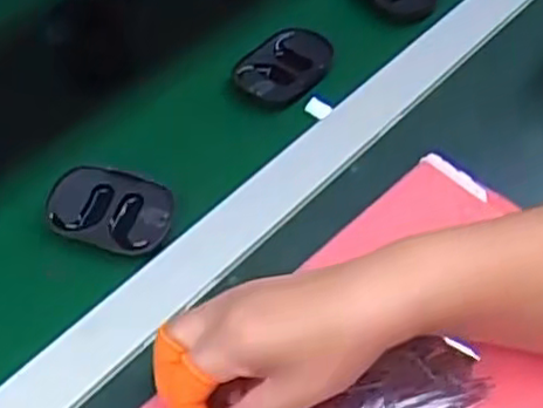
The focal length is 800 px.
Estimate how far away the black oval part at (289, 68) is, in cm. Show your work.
Edges: (246, 96), (325, 38)
Real size ~ 8.0 cm
Apparent size = sqrt((325 - 246)**2 + (96 - 38)**2) = 98 px
Depth = focal length * real size / apparent size = 800 * 8.0 / 98 = 65.3 cm
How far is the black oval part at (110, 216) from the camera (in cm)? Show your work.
Edges: (50, 190), (170, 230)
Real size ~ 8.5 cm
Apparent size = sqrt((170 - 50)**2 + (230 - 190)**2) = 126 px
Depth = focal length * real size / apparent size = 800 * 8.5 / 126 = 54.0 cm
